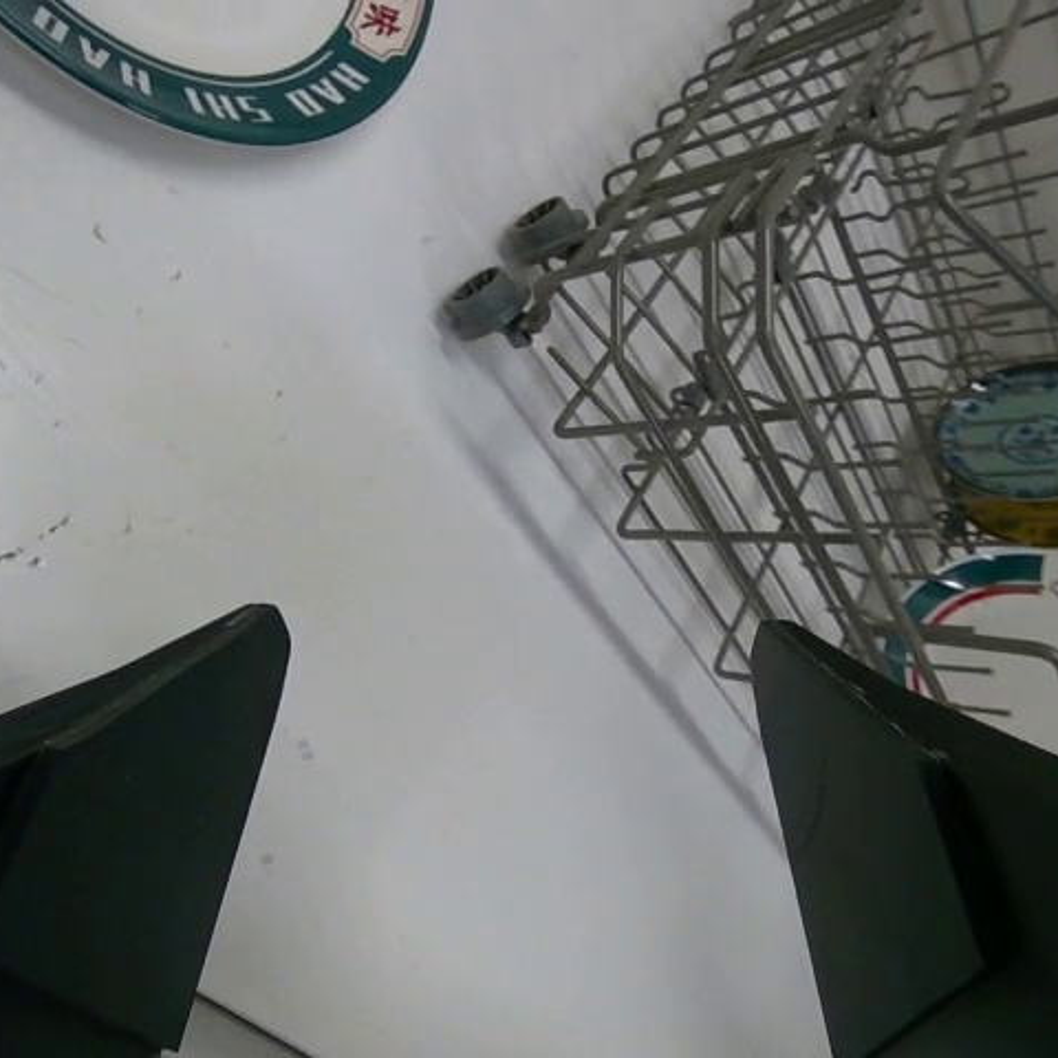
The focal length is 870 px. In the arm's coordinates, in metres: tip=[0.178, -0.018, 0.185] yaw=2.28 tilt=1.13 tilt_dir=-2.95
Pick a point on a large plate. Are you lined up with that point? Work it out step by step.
Large plate: pixel (236, 71)
Going straight down, the gripper lands at: (116, 595)
Gap right in the image ~ 0.034 m
Gap up in the image ~ 0.183 m
Image right, in the arm's axes = (cos(yaw), sin(yaw)) = (cos(2.28), sin(2.28)) = (-0.651, 0.759)
Image up, in the arm's axes = (-sin(yaw), cos(yaw)) = (-0.759, -0.651)
Move = gap right * image right + gap up * image up = 0.034 * (-0.651, 0.759) + 0.183 * (-0.759, -0.651) = (-0.161, -0.093) m
Target = tip + move = (0.178, -0.018) + (-0.161, -0.093) = (0.017, -0.111) m
Distance to move = sqrt((-0.161)**2 + (-0.093)**2) = 0.186 m
Lined up (within 0.02 m)? 0.186 >= 0.02, so no
